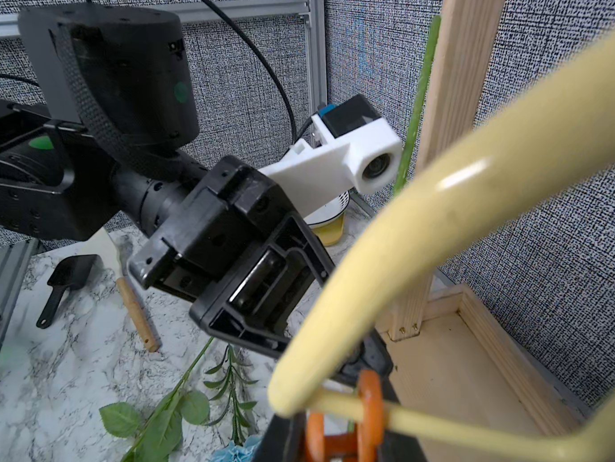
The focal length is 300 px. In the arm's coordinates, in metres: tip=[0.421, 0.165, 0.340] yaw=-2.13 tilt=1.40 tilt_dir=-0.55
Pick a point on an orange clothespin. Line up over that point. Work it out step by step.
Orange clothespin: at (344, 452)
Going straight down, the gripper lands: below the picture
Gap right in the picture: about 0.002 m
Gap up in the picture: about -0.015 m (measured in the arm's xy plane; from this camera angle, the point appears above the landing spot)
Picture right, in the arm's axes = (cos(yaw), sin(yaw)) = (cos(-2.13), sin(-2.13)) = (-0.531, -0.848)
Picture up, in the arm's axes = (-sin(yaw), cos(yaw)) = (0.848, -0.531)
Move = gap right * picture right + gap up * picture up = 0.002 * (-0.531, -0.848) + (-0.015) * (0.848, -0.531) = (-0.014, 0.006) m
New position = tip + move = (0.421, 0.165) + (-0.014, 0.006) = (0.407, 0.171) m
Length of the move = sqrt((-0.014)^2 + 0.006^2) = 0.015 m
Lined up before moving (within 0.02 m)? 0.015 < 0.02, so yes
